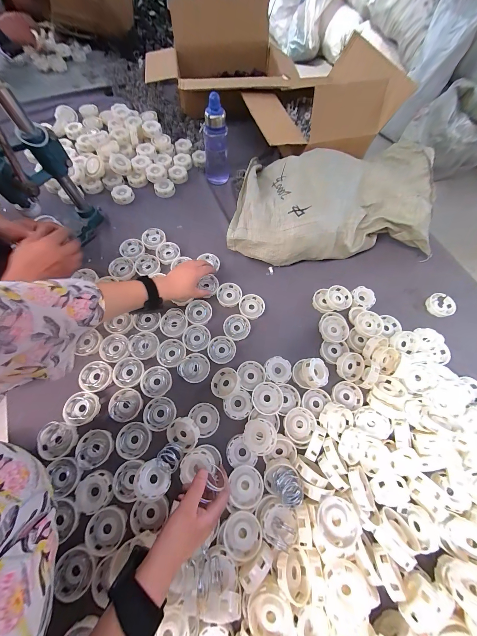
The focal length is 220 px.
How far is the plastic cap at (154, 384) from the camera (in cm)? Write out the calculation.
Edges: (139, 383), (172, 383)
True size ≈ 6.9 cm
Size in the image = 172 - 139 = 33 px
Depth = focal length * true size / size in the image = 220 * 6.9 / 33 = 46.0 cm
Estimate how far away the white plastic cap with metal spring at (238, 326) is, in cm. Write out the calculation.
Edges: (223, 327), (250, 327)
True size ≈ 6.4 cm
Size in the image = 250 - 223 = 27 px
Depth = focal length * true size / size in the image = 220 * 6.4 / 27 = 52.1 cm
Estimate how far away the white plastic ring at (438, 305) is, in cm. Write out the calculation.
Edges: (424, 305), (456, 305)
True size ≈ 7.9 cm
Size in the image = 456 - 424 = 32 px
Depth = focal length * true size / size in the image = 220 * 7.9 / 32 = 54.3 cm
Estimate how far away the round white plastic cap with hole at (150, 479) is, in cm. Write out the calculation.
Edges: (153, 458), (153, 500)
True size ≈ 7.3 cm
Size in the image = 500 - 458 = 42 px
Depth = focal length * true size / size in the image = 220 * 7.3 / 42 = 38.2 cm
